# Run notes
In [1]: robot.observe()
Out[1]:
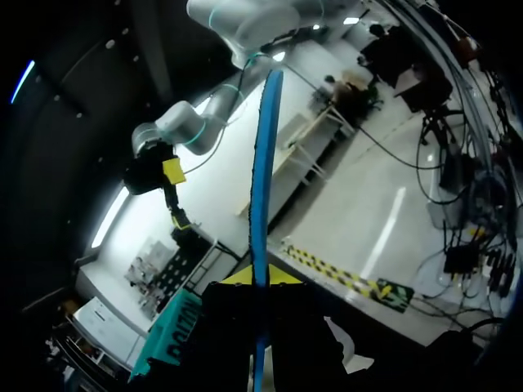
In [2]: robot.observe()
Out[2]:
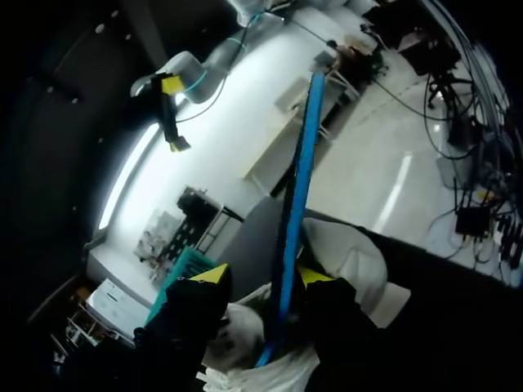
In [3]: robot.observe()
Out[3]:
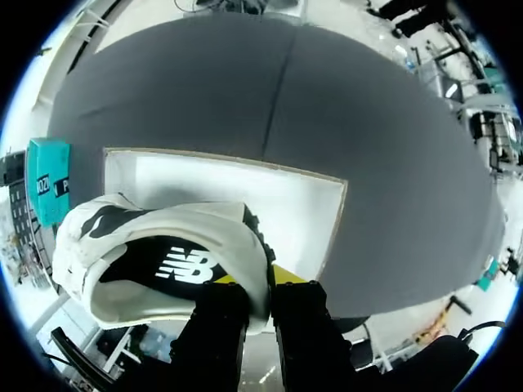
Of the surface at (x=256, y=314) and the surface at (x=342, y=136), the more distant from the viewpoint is the surface at (x=342, y=136).
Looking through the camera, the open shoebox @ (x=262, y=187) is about 0.3 m away.
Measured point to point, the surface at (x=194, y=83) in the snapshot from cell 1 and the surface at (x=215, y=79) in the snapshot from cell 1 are 0.4 m apart.
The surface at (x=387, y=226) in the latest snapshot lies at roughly 0.3 m from the camera.
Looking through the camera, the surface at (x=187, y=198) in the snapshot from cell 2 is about 2.5 m away.
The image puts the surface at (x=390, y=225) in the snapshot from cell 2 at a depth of 0.9 m.
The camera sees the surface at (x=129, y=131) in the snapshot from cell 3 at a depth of 0.3 m.
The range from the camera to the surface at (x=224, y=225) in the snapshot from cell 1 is 2.9 m.
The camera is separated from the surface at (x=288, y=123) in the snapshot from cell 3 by 0.3 m.
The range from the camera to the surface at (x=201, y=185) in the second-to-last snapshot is 2.9 m.
